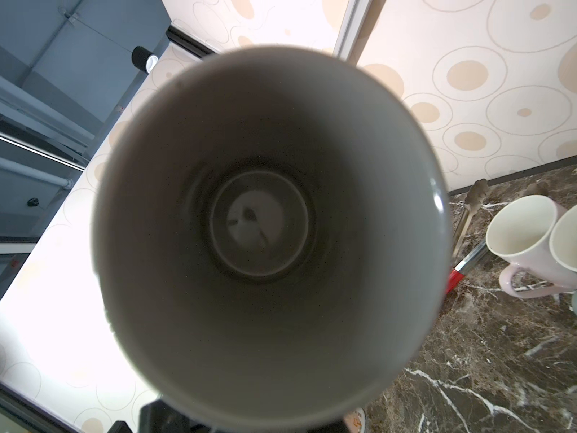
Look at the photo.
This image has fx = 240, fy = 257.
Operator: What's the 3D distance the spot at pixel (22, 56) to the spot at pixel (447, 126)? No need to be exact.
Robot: 3120mm.
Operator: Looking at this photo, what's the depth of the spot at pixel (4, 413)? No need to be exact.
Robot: 592mm.
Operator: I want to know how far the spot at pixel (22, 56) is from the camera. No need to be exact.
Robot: 1945mm.
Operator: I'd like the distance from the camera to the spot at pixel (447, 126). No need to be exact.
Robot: 522mm.
